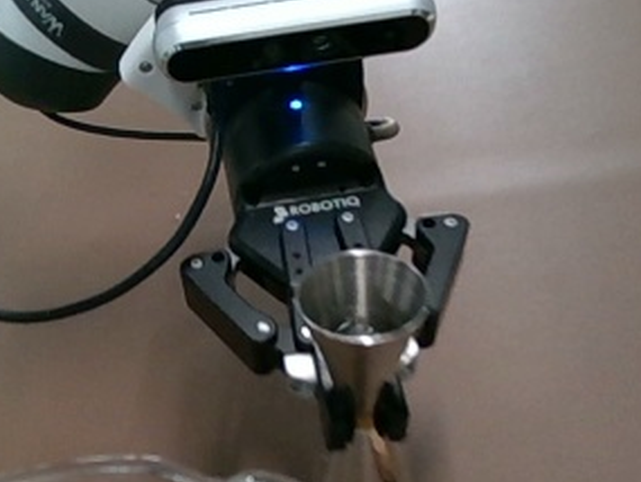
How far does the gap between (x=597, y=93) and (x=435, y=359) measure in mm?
312

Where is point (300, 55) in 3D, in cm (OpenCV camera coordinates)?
(-0.9, -7.4, 35.7)

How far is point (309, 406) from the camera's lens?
1.652 ft

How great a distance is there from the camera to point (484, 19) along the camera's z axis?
0.867 m

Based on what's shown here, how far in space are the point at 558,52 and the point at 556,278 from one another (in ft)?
0.975

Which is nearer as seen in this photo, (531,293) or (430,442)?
(430,442)

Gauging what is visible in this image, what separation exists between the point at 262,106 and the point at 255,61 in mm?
25

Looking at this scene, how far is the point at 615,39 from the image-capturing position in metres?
0.782

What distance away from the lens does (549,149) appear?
66.8 cm

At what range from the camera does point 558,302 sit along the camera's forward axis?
1.757ft

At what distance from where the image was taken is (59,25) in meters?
0.436

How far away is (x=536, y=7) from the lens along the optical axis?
2.826 feet

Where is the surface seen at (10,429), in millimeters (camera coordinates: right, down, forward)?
(-198, 120, 531)

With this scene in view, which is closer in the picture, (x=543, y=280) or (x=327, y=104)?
(x=327, y=104)

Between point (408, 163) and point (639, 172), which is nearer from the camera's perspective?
point (639, 172)

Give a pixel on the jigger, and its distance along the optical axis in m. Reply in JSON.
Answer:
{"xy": [360, 309], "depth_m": 0.313}

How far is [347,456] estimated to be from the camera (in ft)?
1.538

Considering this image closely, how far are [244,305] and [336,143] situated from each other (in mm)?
77
